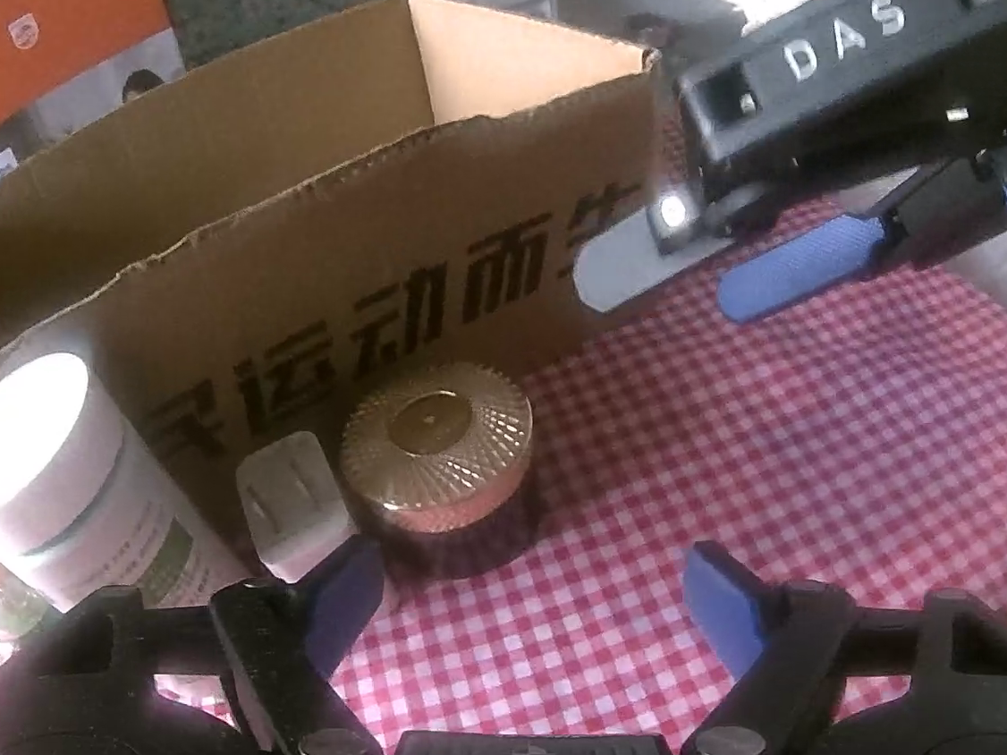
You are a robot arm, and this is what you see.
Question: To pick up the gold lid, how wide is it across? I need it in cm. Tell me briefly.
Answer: 5.3cm wide.

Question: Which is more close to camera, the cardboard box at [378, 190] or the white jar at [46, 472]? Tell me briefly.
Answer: Pretty sure it's the white jar.

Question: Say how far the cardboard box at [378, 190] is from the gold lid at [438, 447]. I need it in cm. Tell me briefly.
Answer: 7.0cm

